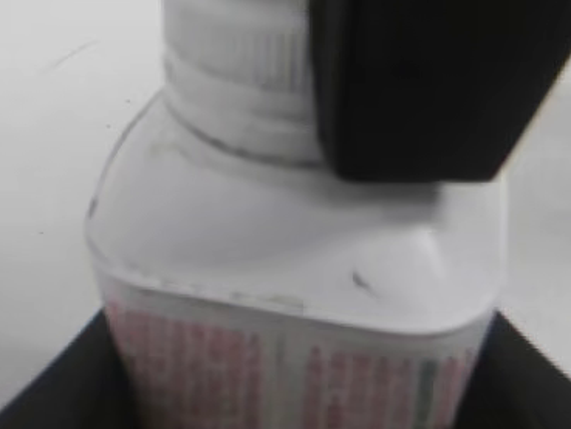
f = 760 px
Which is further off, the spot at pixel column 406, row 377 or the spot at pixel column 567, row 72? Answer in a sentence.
Checking the spot at pixel column 406, row 377 against the spot at pixel column 567, row 72, the farther from the camera turns out to be the spot at pixel column 567, row 72.
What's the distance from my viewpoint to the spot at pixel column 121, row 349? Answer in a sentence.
The spot at pixel column 121, row 349 sits 101 mm from the camera.
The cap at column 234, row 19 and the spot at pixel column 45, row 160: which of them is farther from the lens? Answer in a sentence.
Comparing how far the cap at column 234, row 19 and the spot at pixel column 45, row 160 are from the camera, the farther is the spot at pixel column 45, row 160.
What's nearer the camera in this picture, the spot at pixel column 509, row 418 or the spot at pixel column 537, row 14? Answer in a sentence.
Measured from the camera, the closer of the spot at pixel column 509, row 418 and the spot at pixel column 537, row 14 is the spot at pixel column 537, row 14.
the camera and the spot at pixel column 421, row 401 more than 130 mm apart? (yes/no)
No
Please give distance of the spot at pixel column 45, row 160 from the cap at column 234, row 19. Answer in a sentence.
The cap at column 234, row 19 lies at a distance from the spot at pixel column 45, row 160 of about 213 mm.
